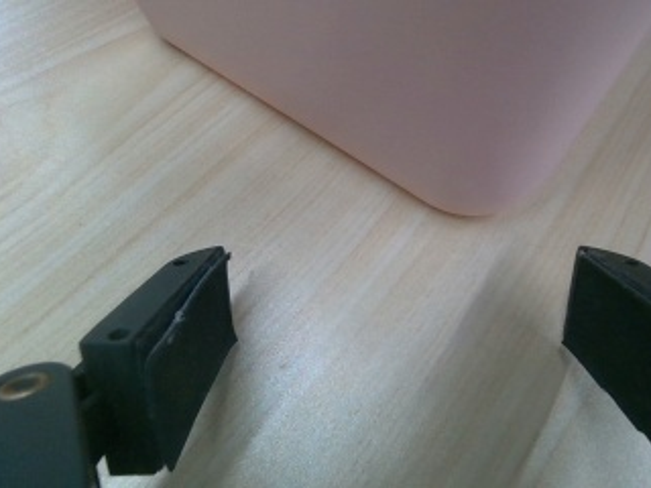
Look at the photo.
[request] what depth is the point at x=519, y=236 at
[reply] That's 123 mm.
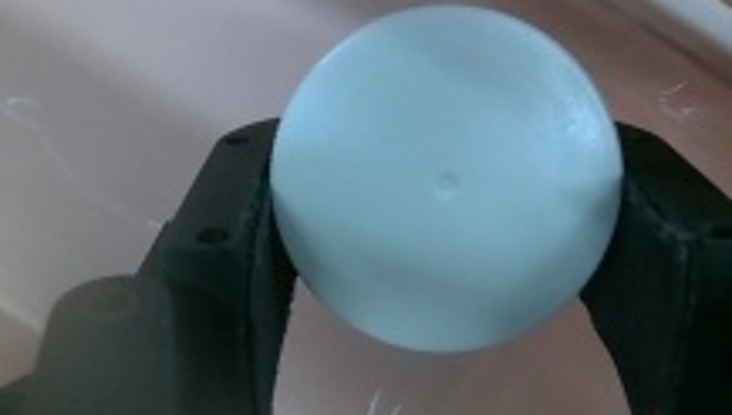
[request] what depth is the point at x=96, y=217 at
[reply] That's 210 mm.
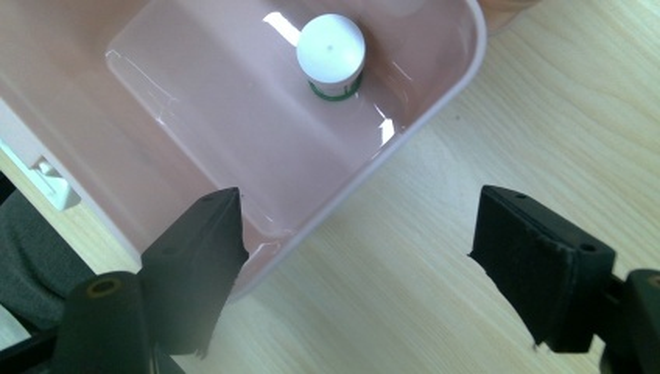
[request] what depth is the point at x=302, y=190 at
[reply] That's 251 mm.
